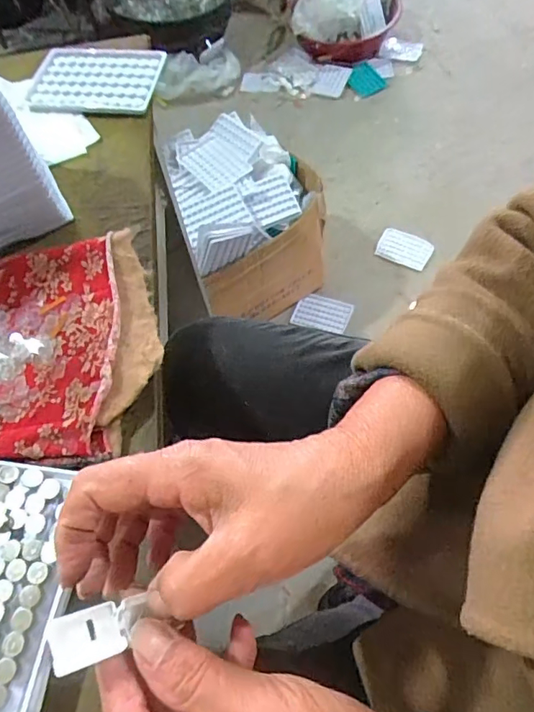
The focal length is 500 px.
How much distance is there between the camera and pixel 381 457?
21.9cm

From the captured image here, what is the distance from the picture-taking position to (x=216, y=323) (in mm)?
425

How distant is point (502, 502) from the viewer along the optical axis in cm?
20.5

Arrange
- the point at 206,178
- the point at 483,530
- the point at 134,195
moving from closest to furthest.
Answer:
the point at 483,530 → the point at 134,195 → the point at 206,178

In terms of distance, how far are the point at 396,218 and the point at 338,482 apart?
124.7 centimetres

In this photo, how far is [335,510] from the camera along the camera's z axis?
0.677 ft

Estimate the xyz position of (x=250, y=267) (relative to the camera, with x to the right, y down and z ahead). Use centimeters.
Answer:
(-3.3, -17.2, 97.4)

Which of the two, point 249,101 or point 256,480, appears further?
point 249,101

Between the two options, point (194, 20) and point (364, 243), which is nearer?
point (364, 243)

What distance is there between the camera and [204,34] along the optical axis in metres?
1.57

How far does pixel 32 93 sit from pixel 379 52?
4.653ft

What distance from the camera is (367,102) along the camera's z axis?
1.54 meters

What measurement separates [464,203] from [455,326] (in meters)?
1.25

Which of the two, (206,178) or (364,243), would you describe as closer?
(206,178)

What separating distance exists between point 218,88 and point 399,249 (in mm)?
830

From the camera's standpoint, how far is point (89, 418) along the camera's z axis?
12.66 inches

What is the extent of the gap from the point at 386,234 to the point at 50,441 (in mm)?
1091

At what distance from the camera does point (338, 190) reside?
1342 mm

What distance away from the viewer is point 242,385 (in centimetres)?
40.2

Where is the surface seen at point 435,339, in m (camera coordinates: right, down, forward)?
(0.083, -0.008, 0.245)

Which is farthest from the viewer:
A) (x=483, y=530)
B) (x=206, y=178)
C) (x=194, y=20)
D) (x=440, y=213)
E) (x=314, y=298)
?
(x=194, y=20)

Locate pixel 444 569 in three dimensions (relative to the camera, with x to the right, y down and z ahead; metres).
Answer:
(0.107, 0.129, 0.302)

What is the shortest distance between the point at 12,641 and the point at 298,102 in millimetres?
1614
